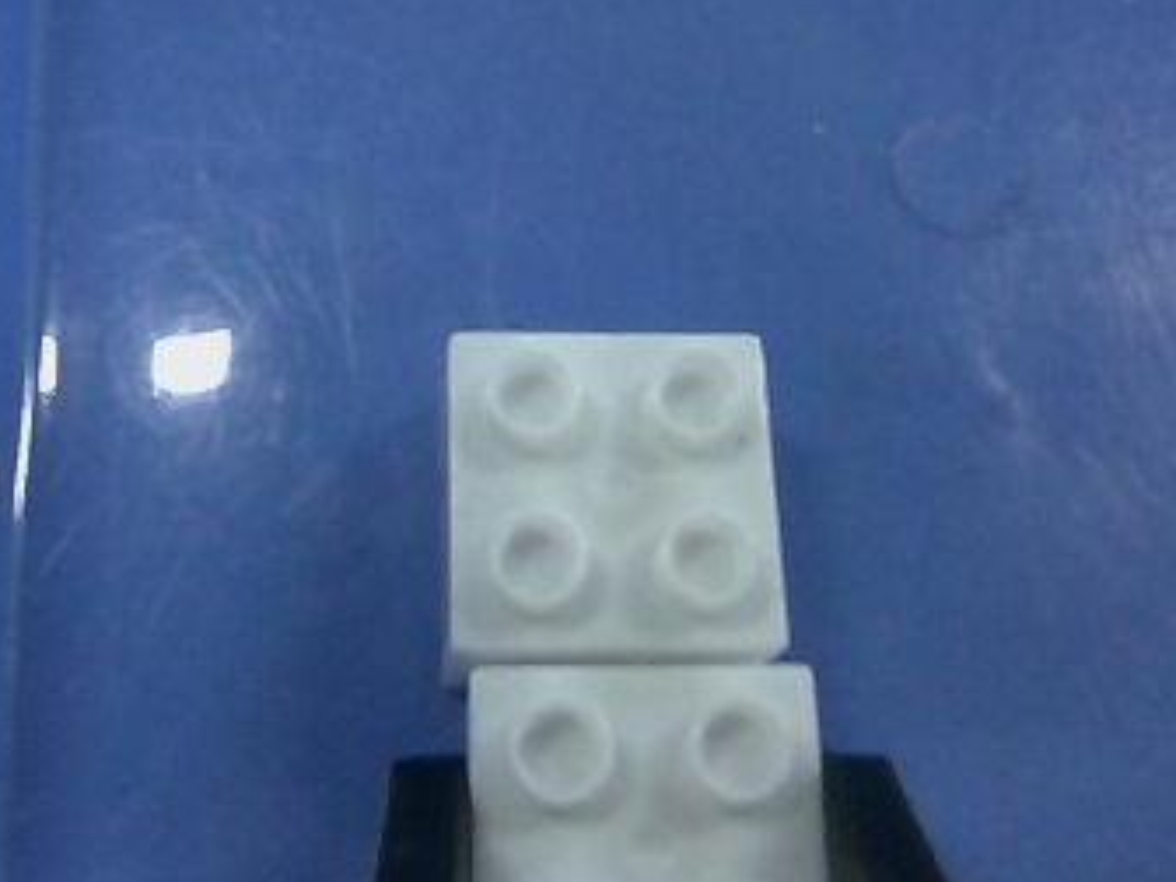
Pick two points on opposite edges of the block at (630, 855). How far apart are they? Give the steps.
Actual size ≈ 3.0 cm
Edge pixels: (475, 858), (825, 853)
Size in pixels = √((825 - 475)² + (858 - 853)²) = 350 px
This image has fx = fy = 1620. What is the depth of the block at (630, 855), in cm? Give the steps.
Depth = focal length × actual size / size in pixels = 1620 × 3.0 / 350 = 13.9 cm
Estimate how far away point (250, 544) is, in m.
0.171
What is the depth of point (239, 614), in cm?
16.7
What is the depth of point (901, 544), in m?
0.176
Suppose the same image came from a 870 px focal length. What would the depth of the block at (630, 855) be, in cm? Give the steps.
Depth = focal length × actual size / size in pixels = 870 × 3.0 / 350 = 7.5 cm
